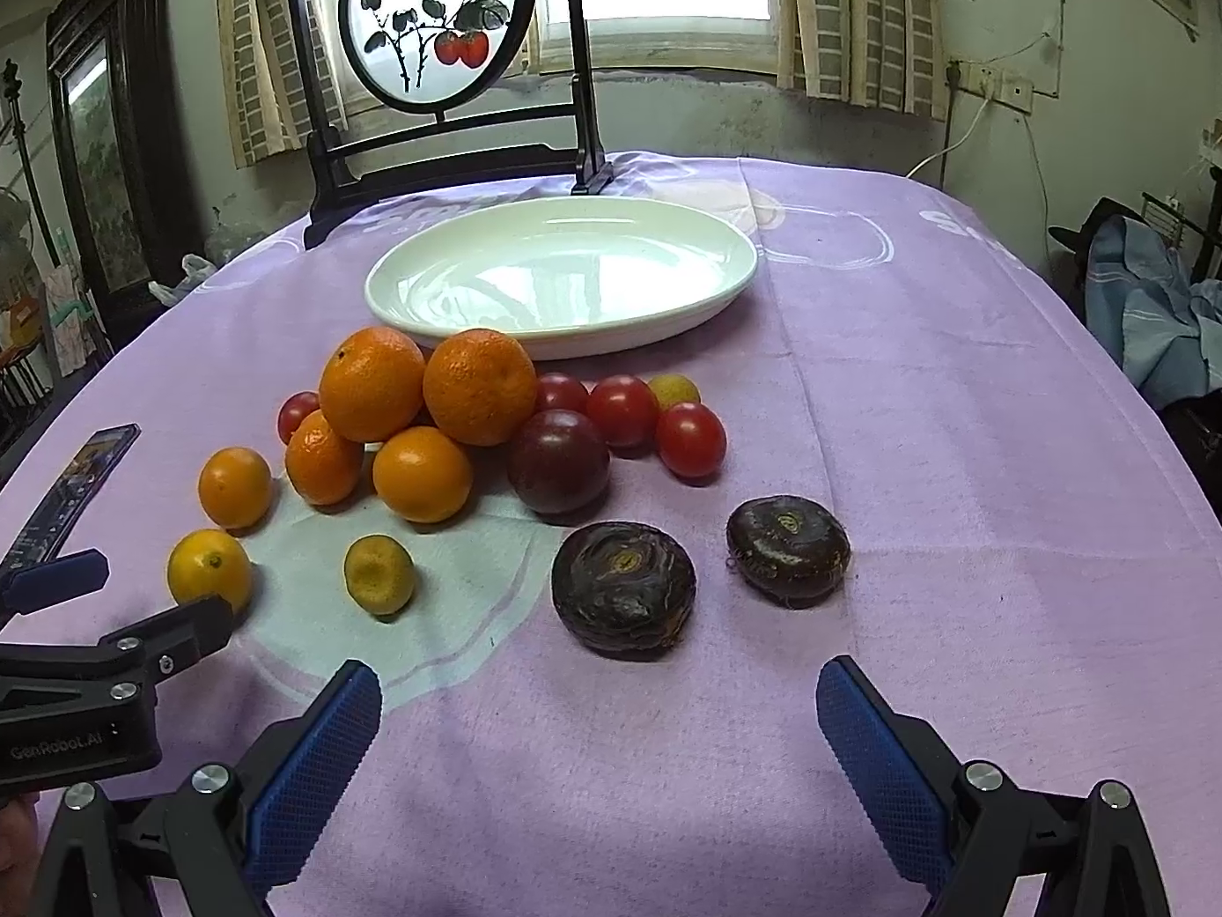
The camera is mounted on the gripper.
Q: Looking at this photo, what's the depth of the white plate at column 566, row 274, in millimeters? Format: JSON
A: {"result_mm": 354}
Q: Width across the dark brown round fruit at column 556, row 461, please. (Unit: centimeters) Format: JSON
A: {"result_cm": 3.6}
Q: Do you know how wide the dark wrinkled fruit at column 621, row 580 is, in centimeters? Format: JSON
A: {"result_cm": 4.3}
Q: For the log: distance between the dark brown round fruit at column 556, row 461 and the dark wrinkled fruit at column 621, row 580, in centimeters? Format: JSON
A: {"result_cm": 5.1}
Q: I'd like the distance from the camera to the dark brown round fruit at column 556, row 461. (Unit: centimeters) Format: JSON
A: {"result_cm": 18.7}
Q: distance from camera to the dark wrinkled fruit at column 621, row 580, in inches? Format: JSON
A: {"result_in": 6.2}
